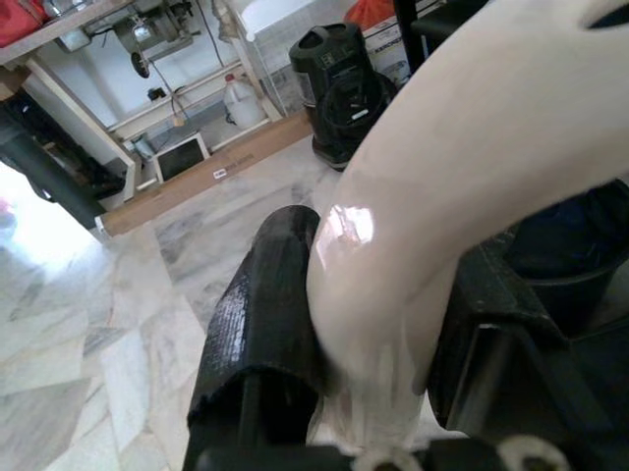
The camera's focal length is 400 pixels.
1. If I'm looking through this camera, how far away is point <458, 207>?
It's about 2.6 inches away.
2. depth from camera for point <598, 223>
Estimated at 25.0 inches.
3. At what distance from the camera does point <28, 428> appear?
About 42.8 inches from the camera.
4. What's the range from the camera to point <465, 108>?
2.5 inches or so.
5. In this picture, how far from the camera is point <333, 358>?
Approximately 2.4 inches.
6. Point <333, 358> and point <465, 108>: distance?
Roughly 1.8 inches.
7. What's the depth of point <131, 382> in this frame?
Roughly 42.1 inches.
